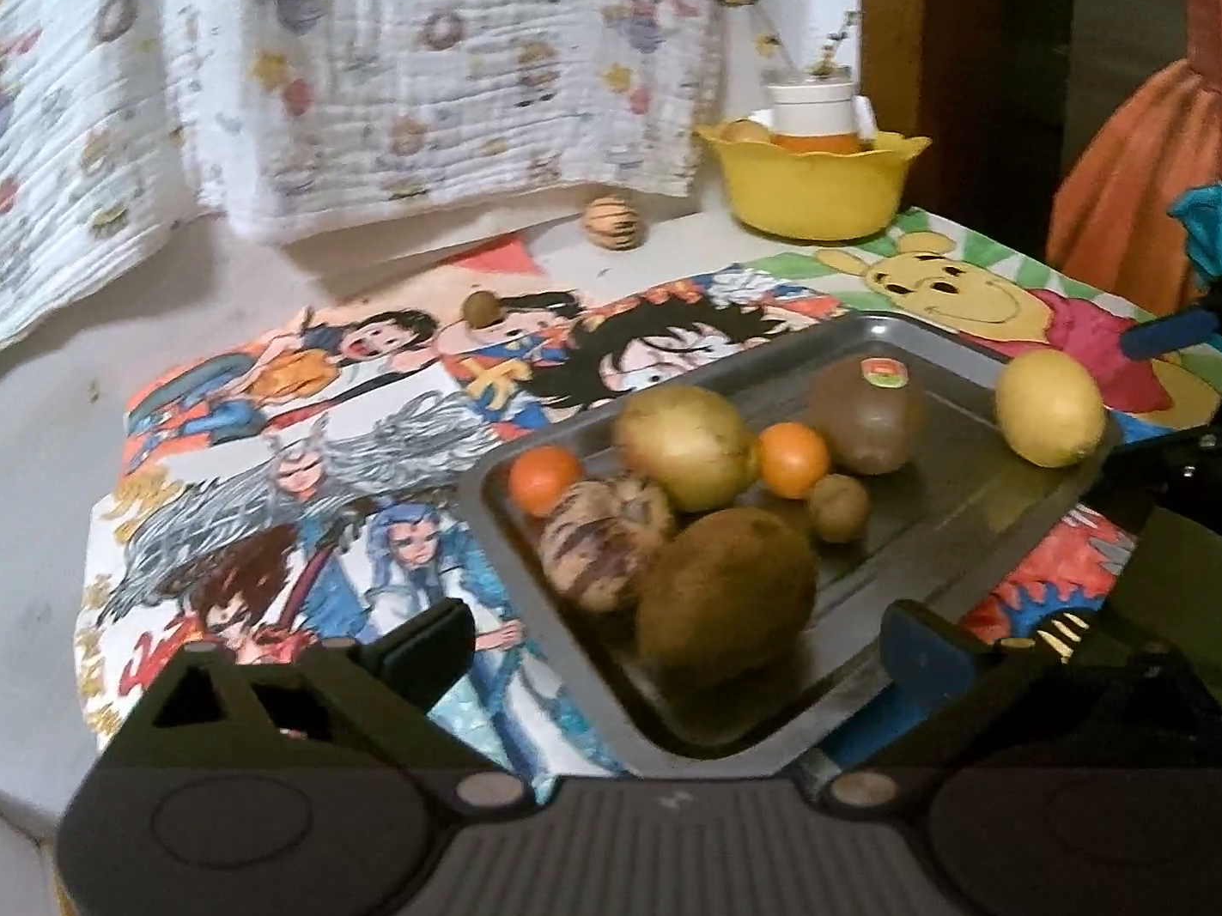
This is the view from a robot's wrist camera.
Q1. What's the big brown kiwi's width?
A1. Around 0.065 m.

